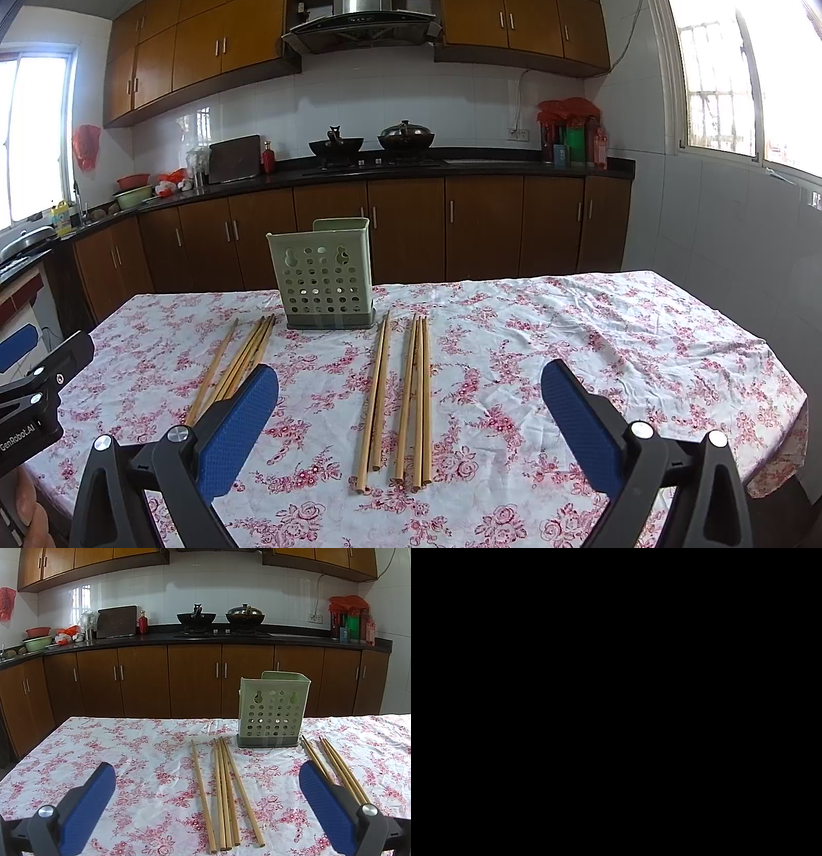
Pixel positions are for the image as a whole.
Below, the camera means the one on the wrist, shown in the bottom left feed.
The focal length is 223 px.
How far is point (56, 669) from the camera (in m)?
1.542
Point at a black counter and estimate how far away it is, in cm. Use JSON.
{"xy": [210, 636], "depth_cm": 151.5}
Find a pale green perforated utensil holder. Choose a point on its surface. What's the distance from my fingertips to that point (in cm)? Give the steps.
Where the fingertips would meet: at (207, 760), depth ≈ 13.1 cm
Pale green perforated utensil holder: at (273, 715), depth ≈ 41.1 cm
Forward = object depth - fingertip depth = 41.1 - 13.1 = 28.0 cm
Right of the fingertips ≈ 12.4 cm
Down from the fingertips ≈ -1.1 cm
Straight-line distance = √(forward² + right² + down²) = √(28.0² + 12.4² + (-1.1)²) = 30.6 cm
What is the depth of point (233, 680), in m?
1.580
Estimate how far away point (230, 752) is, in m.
0.414
